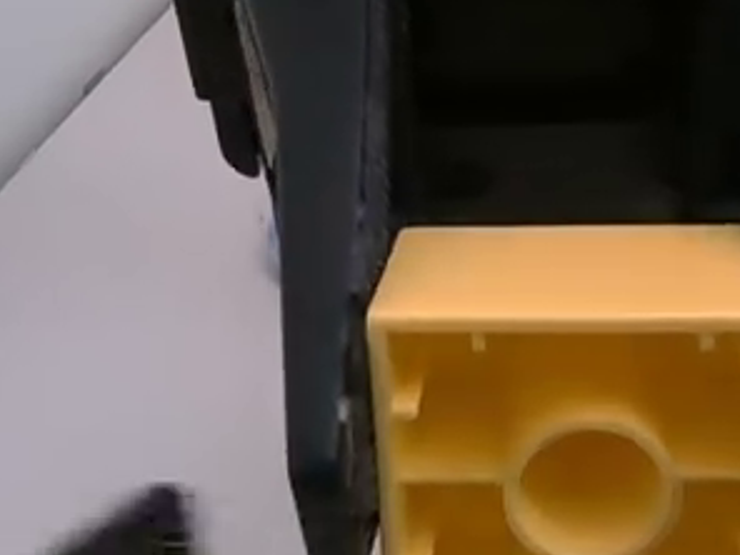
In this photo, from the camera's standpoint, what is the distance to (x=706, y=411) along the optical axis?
0.07 m

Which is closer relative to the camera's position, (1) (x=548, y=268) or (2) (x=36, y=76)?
(1) (x=548, y=268)

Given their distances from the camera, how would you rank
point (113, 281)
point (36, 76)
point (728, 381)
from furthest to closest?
1. point (36, 76)
2. point (113, 281)
3. point (728, 381)

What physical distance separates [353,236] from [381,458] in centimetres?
1.7

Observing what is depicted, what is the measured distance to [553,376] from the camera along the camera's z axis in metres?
0.07

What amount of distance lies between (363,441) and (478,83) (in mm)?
74

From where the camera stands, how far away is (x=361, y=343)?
0.07 m

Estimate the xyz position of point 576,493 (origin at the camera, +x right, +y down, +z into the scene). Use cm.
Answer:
(1.6, 1.7, 7.7)

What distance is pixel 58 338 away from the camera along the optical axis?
512 mm

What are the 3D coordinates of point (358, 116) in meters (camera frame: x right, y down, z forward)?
(-0.001, -0.013, 0.082)

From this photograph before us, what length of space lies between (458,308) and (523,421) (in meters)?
0.01

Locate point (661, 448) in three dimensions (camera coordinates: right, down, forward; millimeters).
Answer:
(21, 13, 71)

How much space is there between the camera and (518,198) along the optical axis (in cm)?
13.6

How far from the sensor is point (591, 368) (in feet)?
0.23

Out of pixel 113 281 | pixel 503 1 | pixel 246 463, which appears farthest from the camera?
pixel 113 281

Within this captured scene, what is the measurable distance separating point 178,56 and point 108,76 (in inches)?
2.12

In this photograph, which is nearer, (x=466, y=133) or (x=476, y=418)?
(x=476, y=418)

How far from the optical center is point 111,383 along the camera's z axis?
48.3 centimetres

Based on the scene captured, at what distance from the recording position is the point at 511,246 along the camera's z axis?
79 millimetres

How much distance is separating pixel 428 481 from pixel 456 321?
1.3cm

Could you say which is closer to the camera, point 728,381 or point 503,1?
point 728,381

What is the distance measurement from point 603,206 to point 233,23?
0.06 metres

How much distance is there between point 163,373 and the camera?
19.16 inches
